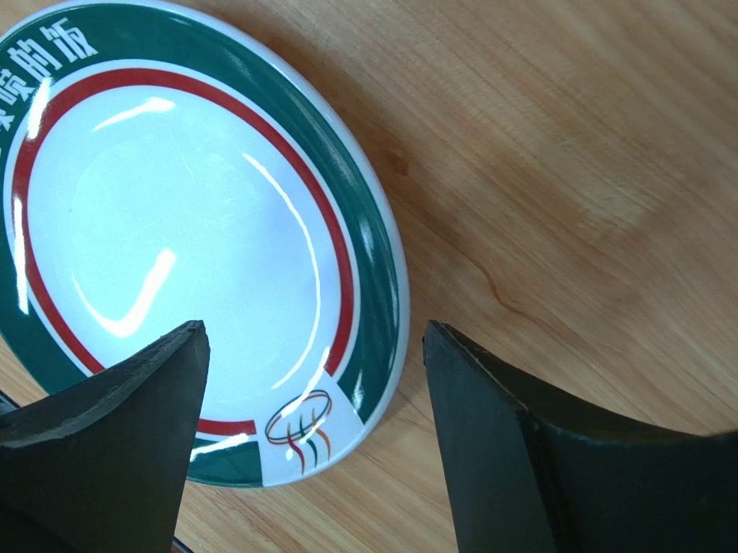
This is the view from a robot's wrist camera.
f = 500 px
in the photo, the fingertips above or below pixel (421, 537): above
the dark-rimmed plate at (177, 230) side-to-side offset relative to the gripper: left by 5 cm
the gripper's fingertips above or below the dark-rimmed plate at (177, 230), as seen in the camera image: below
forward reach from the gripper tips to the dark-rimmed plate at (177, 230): 6 cm
